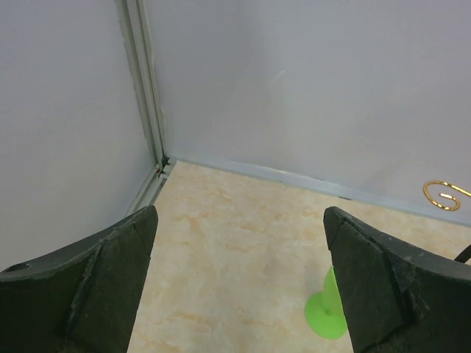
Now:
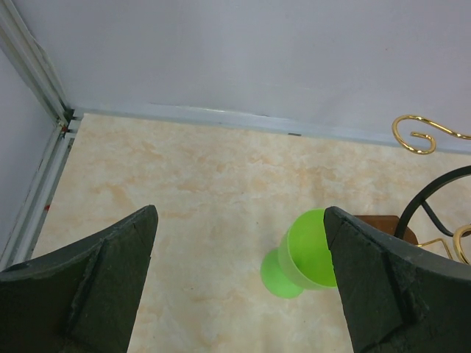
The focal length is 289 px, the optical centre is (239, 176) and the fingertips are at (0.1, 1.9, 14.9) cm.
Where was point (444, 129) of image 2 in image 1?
[465, 192]
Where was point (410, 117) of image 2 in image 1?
[437, 182]
